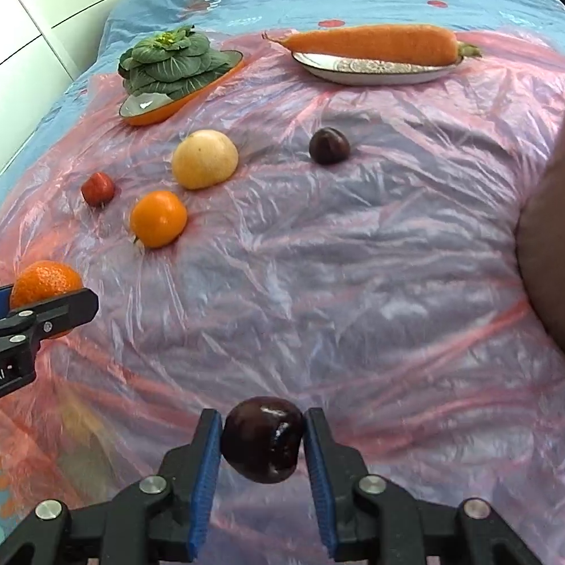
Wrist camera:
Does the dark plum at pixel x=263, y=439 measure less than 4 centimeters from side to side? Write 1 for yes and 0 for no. 1
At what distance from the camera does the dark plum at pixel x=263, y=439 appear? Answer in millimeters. Depth: 104 millimeters.
